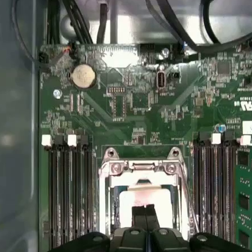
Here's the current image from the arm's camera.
### As seen in the photo, which lies farther from the camera: the spot at (205, 245) or the cpu at (131, 198)? Answer in a sentence.
Comparing the spot at (205, 245) with the cpu at (131, 198), the object at greater depth is the cpu at (131, 198).

### How far away from the viewer does the spot at (93, 126) sit? A rough figure will do. Answer in a sentence.
The camera sees the spot at (93, 126) at a depth of 0.20 metres.

### How far does the spot at (140, 159) lie from the point of view of this shot? A rough figure will do. Answer in a sentence.
From the viewpoint of this photo, the spot at (140, 159) is 0.19 metres away.

### What is the distance between the camera and the spot at (33, 84)? A rough figure will do. Answer in a sentence.
The spot at (33, 84) lies at roughly 0.19 metres from the camera.

### Estimate how far the spot at (33, 84) lies from the spot at (93, 126) in the physical scene. A rough figure will do. Answer in a sentence.
The direct distance between the spot at (93, 126) and the spot at (33, 84) works out to 0.06 metres.

### What is the depth value of the spot at (173, 5)? A rough figure will do. Answer in a sentence.
From the lens, the spot at (173, 5) is about 0.21 metres away.

### Estimate the camera's range to the spot at (244, 56). A rough figure will do. Answer in a sentence.
The estimated depth of the spot at (244, 56) from the camera is 0.20 metres.

